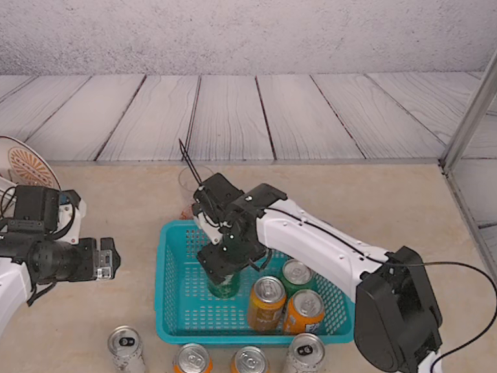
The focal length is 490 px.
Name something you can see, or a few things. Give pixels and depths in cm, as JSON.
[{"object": "white monster energy can", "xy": [303, 362], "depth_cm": 76.5}, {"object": "silver drink can", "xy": [125, 342], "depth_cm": 77.9}, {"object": "patterned upright plate", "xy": [11, 159], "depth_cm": 105.9}]
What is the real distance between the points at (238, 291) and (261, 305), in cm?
13.9
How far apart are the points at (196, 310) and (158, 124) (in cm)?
46.1
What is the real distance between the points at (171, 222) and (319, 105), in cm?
45.6
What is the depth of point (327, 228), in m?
0.633
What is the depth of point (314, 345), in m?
0.773
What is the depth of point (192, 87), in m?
1.098
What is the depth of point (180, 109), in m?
1.144
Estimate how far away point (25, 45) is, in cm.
102.2
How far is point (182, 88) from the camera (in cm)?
109.9
